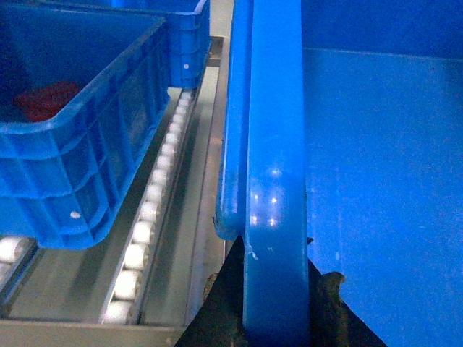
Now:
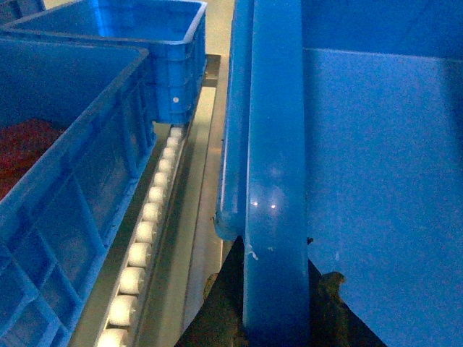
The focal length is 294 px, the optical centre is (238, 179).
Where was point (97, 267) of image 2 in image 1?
[128, 180]
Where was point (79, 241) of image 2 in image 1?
[117, 152]
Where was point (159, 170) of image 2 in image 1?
[172, 122]
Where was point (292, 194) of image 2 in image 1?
moved
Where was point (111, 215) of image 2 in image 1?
[136, 147]
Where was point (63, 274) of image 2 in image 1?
[108, 168]
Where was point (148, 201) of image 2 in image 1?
[164, 143]
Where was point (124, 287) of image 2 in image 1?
[149, 197]
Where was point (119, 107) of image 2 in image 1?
[144, 57]
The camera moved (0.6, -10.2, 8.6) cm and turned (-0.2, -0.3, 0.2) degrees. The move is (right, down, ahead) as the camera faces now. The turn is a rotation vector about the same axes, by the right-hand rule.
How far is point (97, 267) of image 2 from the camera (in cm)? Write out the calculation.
In image 1: (128, 180)
Lens distortion: small
With the camera's turn undone = (128, 180) rotated by (0.2, 0.3, -0.2) degrees = (130, 179)
Disparity in y = 179 - 267 = -88 px
Pixels from centre = 179 - 179 = 0 px
Depth = (focal length × move down - pixels from centre × move ahead) / disparity = (294 × (-10.2) - 0 × 8.6) / (-88) = (-2998.8 - 0) / (-88) = -2998.8 / (-88) = 34.1 cm
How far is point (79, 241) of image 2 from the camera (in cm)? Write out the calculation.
In image 1: (117, 152)
Lens distortion: small
With the camera's turn undone = (117, 152) rotated by (0.2, 0.3, -0.2) degrees = (119, 151)
Disparity in y = 151 - 241 = -90 px
Pixels from centre = 151 - 179 = -28 px
Depth = (focal length × move down - pixels from centre × move ahead) / disparity = (294 × (-10.2) - (-28) × 8.6) / (-90) = (-2998.8 - (-240.8)) / (-90) = -2758 / (-90) = 30.6 cm
